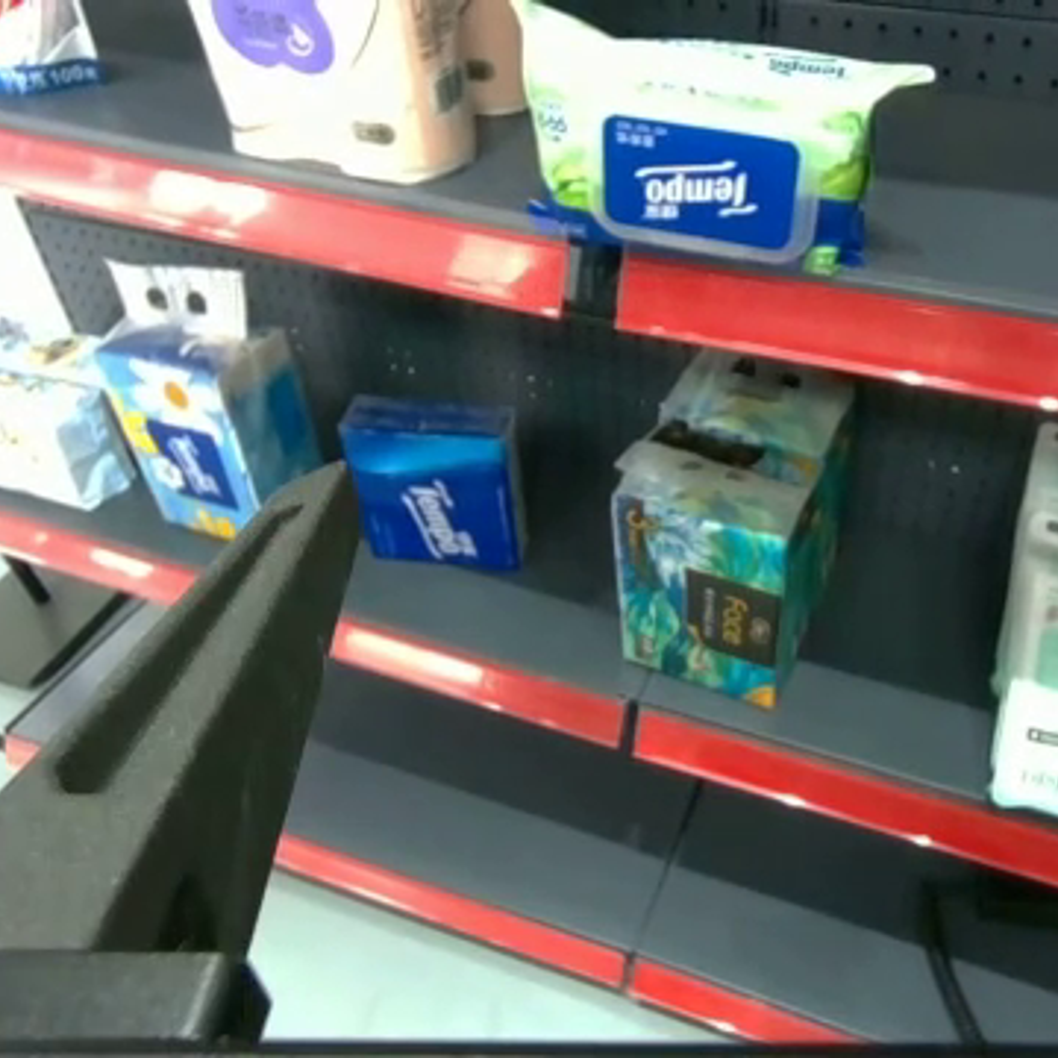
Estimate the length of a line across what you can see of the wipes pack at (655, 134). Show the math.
Physical span ~ 15.9 cm
Edges: (532, 114), (868, 171)
Span in the image = sqrt((868 - 532)**2 + (171 - 114)**2) = 341 px
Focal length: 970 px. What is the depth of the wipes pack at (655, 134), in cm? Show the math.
Depth = focal length * physical span / span in the image = 970 * 15.9 / 341 = 45.2 cm
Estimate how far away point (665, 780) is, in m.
1.100
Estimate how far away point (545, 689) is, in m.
0.774
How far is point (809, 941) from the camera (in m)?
0.960
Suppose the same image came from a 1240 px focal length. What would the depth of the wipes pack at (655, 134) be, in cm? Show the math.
Depth = focal length * physical span / span in the image = 1240 * 15.9 / 341 = 57.8 cm
